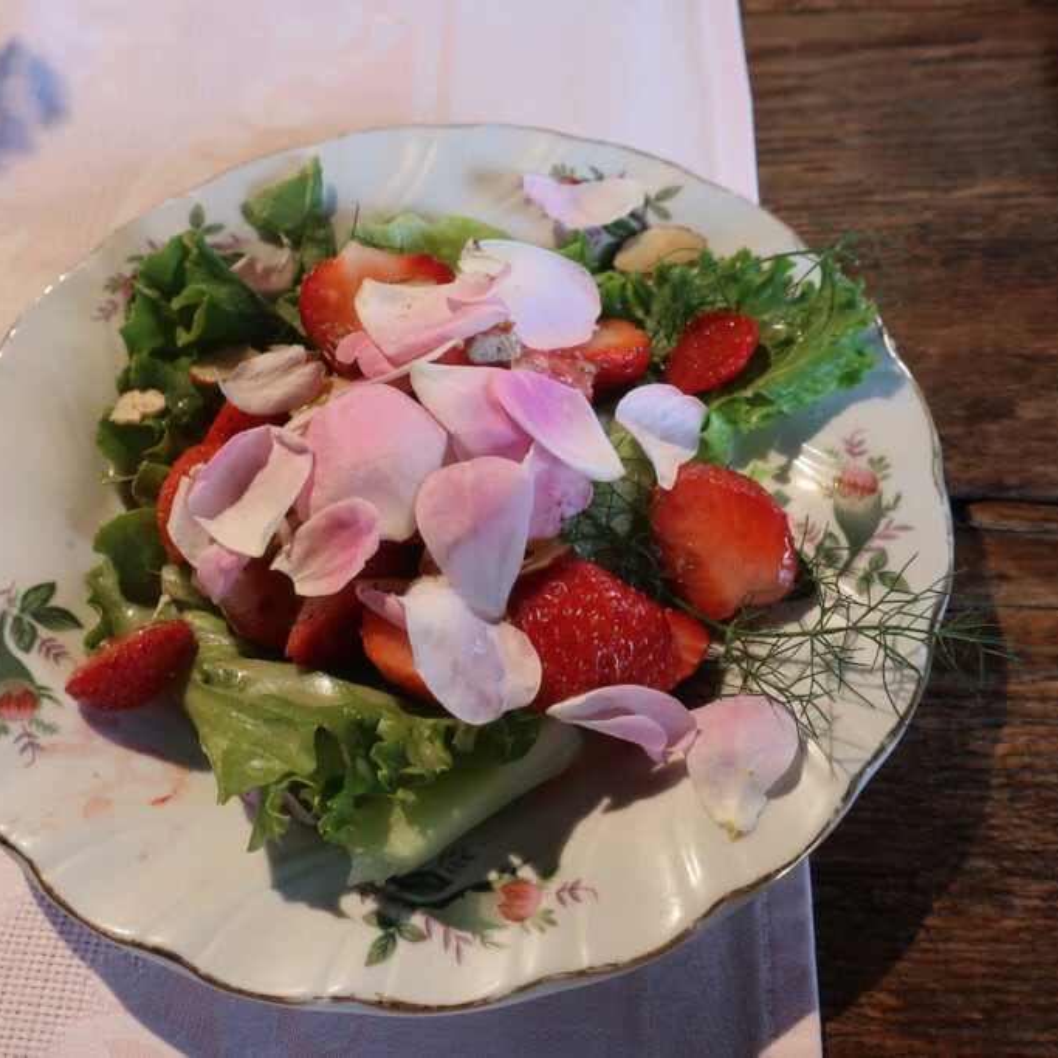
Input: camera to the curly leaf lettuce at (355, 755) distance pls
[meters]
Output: 0.261 metres.
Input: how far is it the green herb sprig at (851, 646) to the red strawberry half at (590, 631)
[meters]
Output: 0.062 metres.
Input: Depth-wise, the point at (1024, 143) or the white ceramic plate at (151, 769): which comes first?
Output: The white ceramic plate at (151, 769).
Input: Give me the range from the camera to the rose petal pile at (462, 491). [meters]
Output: 0.256 metres.
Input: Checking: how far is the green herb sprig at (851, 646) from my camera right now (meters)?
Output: 0.271 metres.
